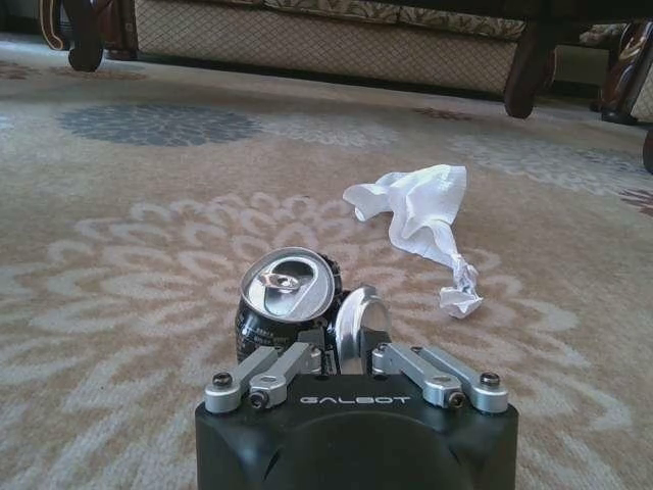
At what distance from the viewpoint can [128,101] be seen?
3.046 feet

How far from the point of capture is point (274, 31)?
165.8 cm

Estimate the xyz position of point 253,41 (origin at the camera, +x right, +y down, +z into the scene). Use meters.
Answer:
(-0.286, -0.873, 1.676)

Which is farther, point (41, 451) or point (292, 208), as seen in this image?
point (292, 208)

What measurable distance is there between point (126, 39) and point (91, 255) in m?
1.734

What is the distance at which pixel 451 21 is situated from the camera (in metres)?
1.604

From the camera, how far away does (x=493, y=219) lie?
495 millimetres

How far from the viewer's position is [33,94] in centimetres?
88.2

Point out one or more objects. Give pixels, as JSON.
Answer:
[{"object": "can", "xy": [290, 304]}]

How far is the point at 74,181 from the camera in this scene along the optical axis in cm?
46.7

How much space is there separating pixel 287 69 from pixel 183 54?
0.448 meters

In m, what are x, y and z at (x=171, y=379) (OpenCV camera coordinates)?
(-0.084, 0.074, 0.223)

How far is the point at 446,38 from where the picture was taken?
65.74 inches

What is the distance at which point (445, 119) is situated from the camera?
46.19 inches

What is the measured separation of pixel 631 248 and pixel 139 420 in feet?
1.736

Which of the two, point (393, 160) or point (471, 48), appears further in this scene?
point (471, 48)

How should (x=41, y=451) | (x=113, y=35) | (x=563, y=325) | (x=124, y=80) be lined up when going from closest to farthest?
(x=41, y=451) → (x=563, y=325) → (x=124, y=80) → (x=113, y=35)

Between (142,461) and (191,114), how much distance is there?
0.809 meters
